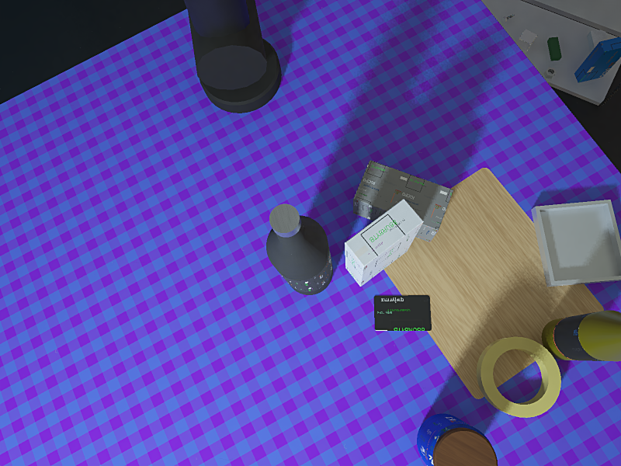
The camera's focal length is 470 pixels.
**If I'm looking through this camera, how far away is the card seen at (402, 313) in inches?**
Approx. 28.3 inches

**Find the depth of the surface at (372, 218). Answer in inches.**
Approx. 29.6 inches

**What's the range from the camera to the bottle seen at (299, 250) in inches?**
Approx. 20.5 inches

**Estimate the distance between the camera and the box seen at (397, 187). Answer in inches.**
Approx. 27.3 inches

**The surface at (188, 85) and the surface at (605, 231): which one is nearer to the camera?**
The surface at (605, 231)

**If you measured from the camera, would the surface at (430, 452) or the surface at (227, 196) be closer?**
The surface at (430, 452)

**Guess how far the surface at (320, 163) is from the lens. Answer in inches.**
Approx. 31.3 inches

**Quick one: depth of the surface at (249, 396) in inches?**
Approx. 27.9 inches

